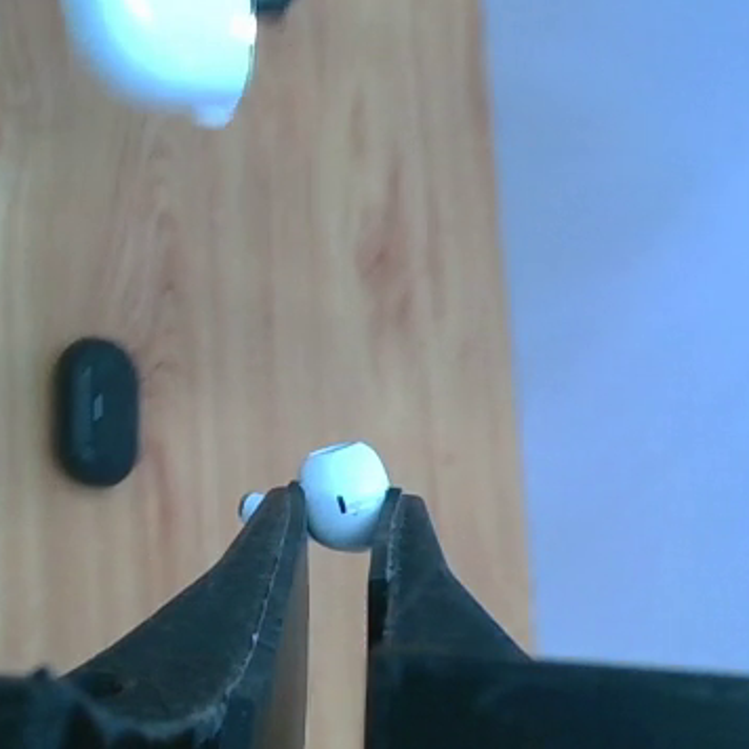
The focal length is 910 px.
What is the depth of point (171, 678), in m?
0.07
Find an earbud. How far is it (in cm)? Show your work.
Pixel: (341, 474)
Opposite edges: (305, 506), (388, 488)
Apparent size = √((388 - 305)² + (506 - 488)²) = 85 px
Real size ≈ 1.3 cm
Distance from the camera = focal length × real size / apparent size = 910 × 1.3 / 85 = 13.9 cm
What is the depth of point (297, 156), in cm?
54.5
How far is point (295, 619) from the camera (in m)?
0.09
